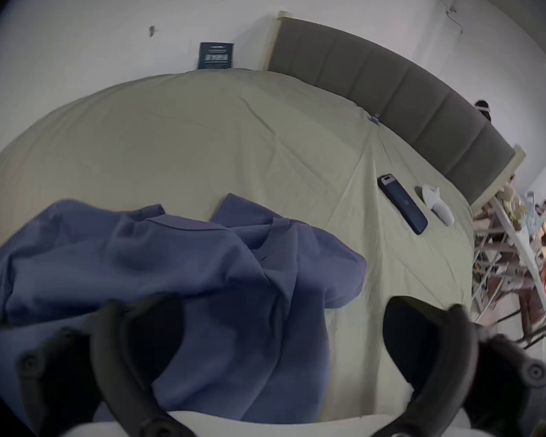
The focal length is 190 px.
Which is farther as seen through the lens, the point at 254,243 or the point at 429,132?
the point at 429,132

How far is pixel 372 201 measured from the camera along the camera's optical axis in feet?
1.048

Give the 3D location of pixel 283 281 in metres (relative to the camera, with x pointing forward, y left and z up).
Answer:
(0.126, -0.007, -0.043)

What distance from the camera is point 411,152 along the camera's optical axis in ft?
1.689

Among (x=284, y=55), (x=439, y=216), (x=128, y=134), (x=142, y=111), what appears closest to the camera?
(x=128, y=134)

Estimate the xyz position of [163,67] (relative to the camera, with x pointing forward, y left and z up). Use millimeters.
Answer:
(536, 451, 588)

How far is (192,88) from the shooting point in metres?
0.411

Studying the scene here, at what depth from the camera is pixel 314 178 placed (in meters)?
0.305

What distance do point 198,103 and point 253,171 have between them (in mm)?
249

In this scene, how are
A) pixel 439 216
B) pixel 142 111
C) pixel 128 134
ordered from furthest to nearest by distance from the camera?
pixel 439 216 → pixel 142 111 → pixel 128 134

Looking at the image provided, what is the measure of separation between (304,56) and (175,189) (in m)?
0.833

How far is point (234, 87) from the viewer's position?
0.472 m

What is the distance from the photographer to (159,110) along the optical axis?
31.3 centimetres

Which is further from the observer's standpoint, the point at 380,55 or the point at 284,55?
the point at 284,55

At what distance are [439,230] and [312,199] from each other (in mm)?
343

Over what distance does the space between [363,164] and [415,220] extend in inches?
6.52

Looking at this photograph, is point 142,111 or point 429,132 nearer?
point 142,111

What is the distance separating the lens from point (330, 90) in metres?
0.650

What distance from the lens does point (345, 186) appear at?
0.318m

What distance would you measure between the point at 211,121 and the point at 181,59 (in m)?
0.583

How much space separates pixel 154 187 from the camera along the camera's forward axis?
0.689 feet

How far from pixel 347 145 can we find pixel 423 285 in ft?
1.107

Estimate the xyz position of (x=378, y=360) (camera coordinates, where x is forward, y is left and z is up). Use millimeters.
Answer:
(160, -116, -164)
